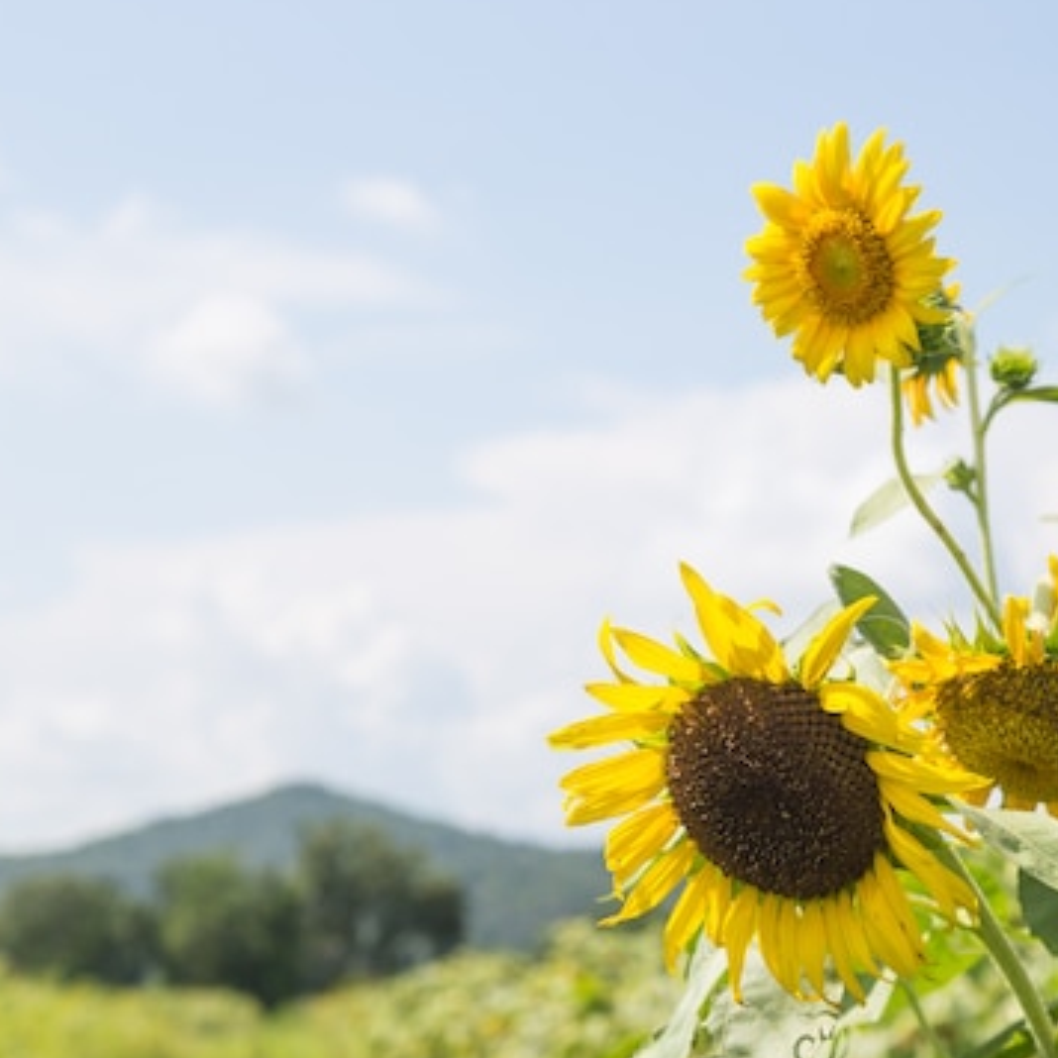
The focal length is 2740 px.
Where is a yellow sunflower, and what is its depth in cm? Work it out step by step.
Pixel: (762, 800)
Edge pixels: (601, 640), (919, 964)
Apparent size = sqrt((919 - 601)^2 + (964 - 640)^2) = 454 px
Real size: about 15.3 cm
Depth = focal length * real size / apparent size = 2740 * 15.3 / 454 = 92.3 cm
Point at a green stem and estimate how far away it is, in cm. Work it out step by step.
Pixel: (982, 468)
Edge pixels: (961, 316), (997, 622)
Apparent size = sqrt((997 - 961)^2 + (622 - 316)^2) = 308 px
Real size: about 11.6 cm
Depth = focal length * real size / apparent size = 2740 * 11.6 / 308 = 103.2 cm
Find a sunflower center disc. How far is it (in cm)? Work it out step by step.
Pixel: (774, 789)
Edge pixels: (690, 702), (860, 878)
Apparent size = sqrt((860 - 690)^2 + (878 - 702)^2) = 245 px
Real size: about 8.1 cm
Depth = focal length * real size / apparent size = 2740 * 8.1 / 245 = 90.6 cm
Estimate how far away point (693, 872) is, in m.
0.947
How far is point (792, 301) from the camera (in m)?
1.027
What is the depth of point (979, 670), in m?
0.931
